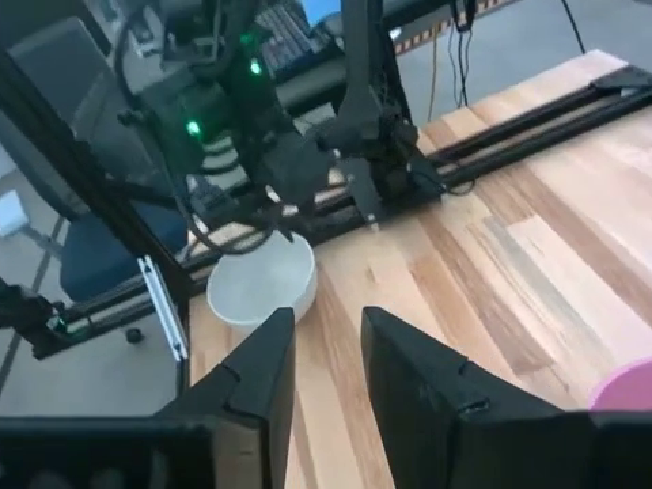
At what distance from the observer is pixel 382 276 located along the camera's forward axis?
59.3 centimetres

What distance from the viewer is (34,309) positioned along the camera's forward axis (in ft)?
2.067

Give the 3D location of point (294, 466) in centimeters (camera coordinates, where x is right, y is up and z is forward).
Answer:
(-3.4, -23.1, 45.5)

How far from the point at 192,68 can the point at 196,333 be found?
15.87 inches

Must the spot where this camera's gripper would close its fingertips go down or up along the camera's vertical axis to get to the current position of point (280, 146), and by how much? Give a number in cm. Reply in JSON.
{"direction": "up", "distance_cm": 10.9}

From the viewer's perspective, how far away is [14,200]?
1.323 metres

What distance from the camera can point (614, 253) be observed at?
514 millimetres

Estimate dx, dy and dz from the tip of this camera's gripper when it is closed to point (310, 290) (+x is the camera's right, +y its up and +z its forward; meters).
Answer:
(-0.021, -0.038, 0.443)

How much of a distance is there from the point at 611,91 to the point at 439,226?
1.074 ft

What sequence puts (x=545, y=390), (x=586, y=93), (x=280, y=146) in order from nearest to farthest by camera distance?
(x=280, y=146) → (x=545, y=390) → (x=586, y=93)

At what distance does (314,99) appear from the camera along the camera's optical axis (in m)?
0.919

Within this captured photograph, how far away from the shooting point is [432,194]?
2.101ft

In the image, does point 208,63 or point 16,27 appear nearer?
point 208,63

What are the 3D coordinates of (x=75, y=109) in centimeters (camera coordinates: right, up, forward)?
(-87.5, 47.3, 145.9)

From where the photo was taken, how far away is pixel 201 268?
70.3 cm

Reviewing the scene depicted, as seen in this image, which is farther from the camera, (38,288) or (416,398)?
(38,288)

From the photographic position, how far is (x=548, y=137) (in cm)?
65.7

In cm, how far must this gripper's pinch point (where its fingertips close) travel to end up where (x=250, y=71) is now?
30.7

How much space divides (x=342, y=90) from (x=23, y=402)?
6.389 ft

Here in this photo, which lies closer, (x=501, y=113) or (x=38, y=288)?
(x=501, y=113)

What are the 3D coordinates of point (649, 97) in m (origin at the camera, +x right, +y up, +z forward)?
(0.443, 0.203, 0.647)

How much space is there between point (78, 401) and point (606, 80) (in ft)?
6.584

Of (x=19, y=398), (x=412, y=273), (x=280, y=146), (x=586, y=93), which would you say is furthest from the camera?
(x=19, y=398)

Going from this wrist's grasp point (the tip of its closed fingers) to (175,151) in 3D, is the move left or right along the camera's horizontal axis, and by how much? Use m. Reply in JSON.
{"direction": "left", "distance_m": 0.123}

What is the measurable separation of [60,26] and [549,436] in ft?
5.716

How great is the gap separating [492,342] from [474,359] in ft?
0.087

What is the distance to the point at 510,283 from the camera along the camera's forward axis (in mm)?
527
